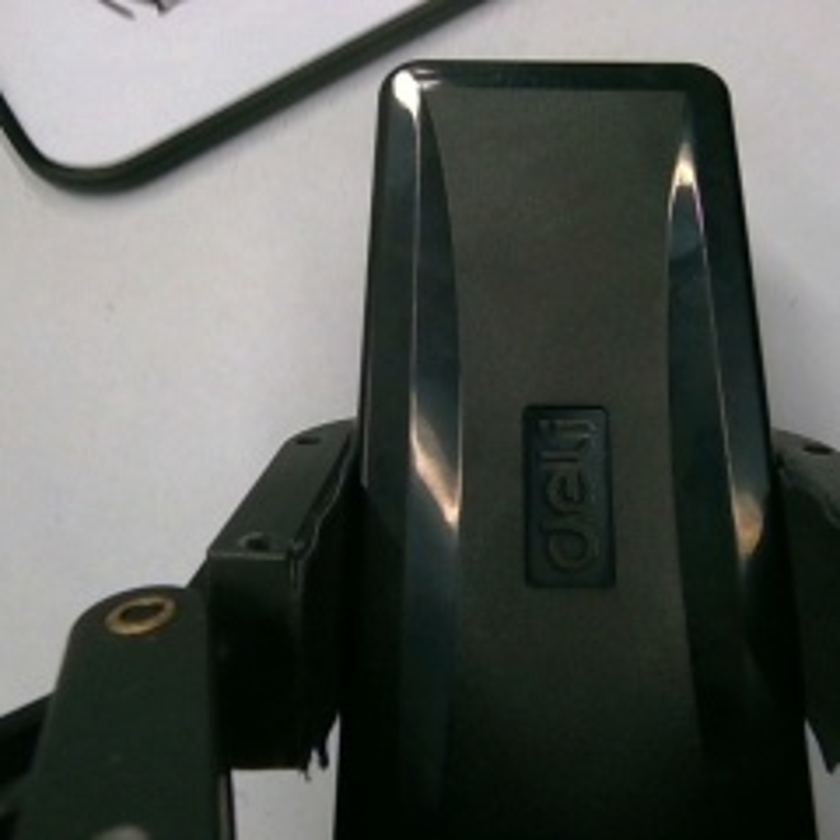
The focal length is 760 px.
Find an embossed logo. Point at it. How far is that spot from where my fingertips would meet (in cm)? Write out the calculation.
Where the fingertips would meet: at (534, 478), depth ≈ 11.2 cm
Embossed logo: at (565, 432), depth ≈ 8.1 cm
Ahead = object depth − fingertip depth = 8.1 − 11.2 = -3.1 cm
Right of the fingertips ≈ 0.1 cm
Down from the fingertips ≈ -0.7 cm
Straight-line distance = √(ahead² + right² + down²) = √((-3.1)² + 0.1² + (-0.7)²) = 3.2 cm
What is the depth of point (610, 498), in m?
0.079
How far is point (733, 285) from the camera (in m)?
0.087
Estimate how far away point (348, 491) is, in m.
0.081
